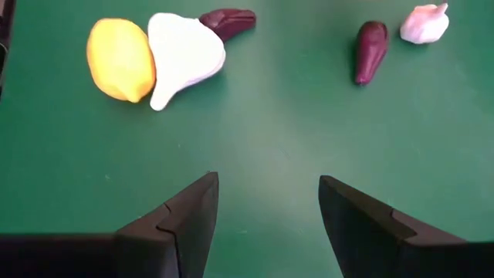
To tow the yellow lemon at (120, 61) farther from the white garlic bulb at (426, 23), which way should the robot drag it, left or right?

left

If each half of the frame held a separate inventory, which half's inventory, right or left, would be missing the white garlic bulb at (426, 23)?

left

Taking error as where the robot ended minus where it should be, in image x increasing rightward: if it should be at the small eggplant at (373, 38) but ended at the yellow lemon at (120, 61), is the error positive or negative?

negative

